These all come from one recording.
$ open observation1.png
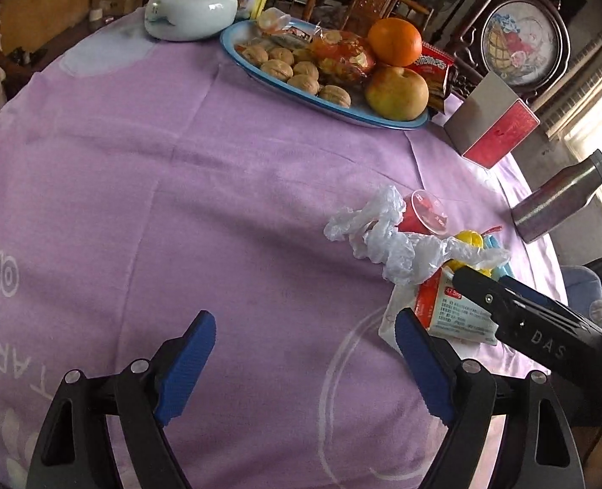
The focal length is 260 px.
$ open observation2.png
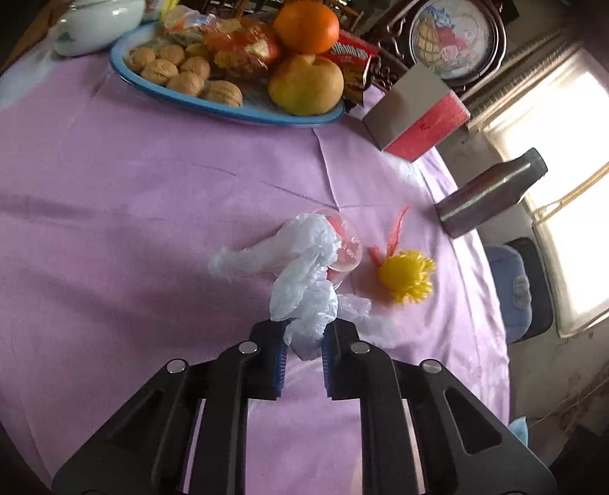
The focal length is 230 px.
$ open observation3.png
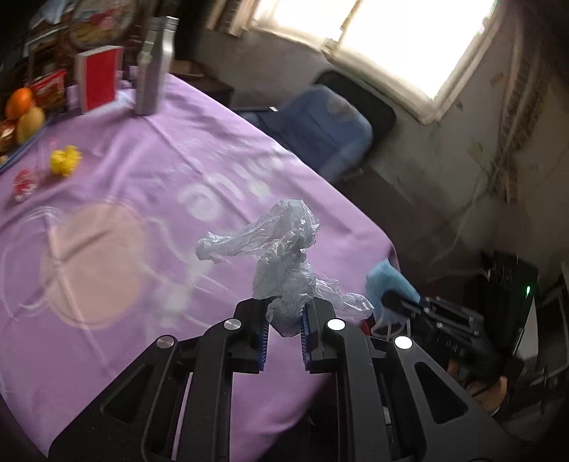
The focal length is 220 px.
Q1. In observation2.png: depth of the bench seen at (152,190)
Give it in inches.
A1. 4.7 inches.

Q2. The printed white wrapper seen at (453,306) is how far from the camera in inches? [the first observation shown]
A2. 5.9 inches.

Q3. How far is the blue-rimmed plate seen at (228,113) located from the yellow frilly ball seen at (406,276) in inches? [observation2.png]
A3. 7.4 inches.

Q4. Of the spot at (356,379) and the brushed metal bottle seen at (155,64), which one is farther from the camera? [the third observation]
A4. The brushed metal bottle seen at (155,64).

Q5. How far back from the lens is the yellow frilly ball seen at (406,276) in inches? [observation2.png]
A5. 6.7 inches.

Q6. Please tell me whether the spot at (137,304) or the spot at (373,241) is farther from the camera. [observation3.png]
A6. The spot at (373,241).

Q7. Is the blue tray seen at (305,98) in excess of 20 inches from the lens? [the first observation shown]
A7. No.

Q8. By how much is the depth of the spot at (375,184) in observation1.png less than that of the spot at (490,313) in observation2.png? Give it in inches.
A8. 3.5 inches.

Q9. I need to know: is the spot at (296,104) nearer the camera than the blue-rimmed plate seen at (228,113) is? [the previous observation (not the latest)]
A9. No.

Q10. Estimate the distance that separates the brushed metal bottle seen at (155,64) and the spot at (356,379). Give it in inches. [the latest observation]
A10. 19.0 inches.

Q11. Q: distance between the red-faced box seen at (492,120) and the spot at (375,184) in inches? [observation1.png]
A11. 9.8 inches.

